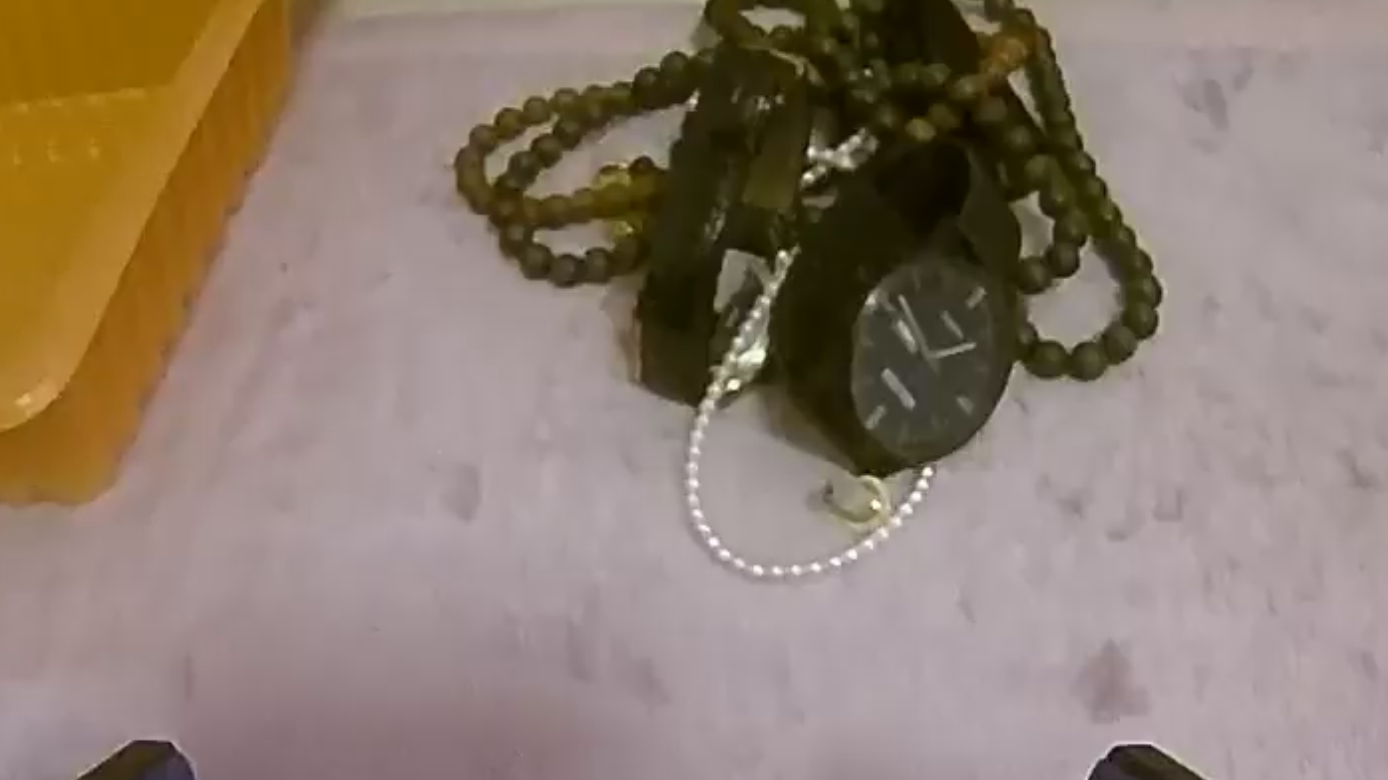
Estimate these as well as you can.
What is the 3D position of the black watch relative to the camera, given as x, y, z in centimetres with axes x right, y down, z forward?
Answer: [4.9, -1.3, 29.5]
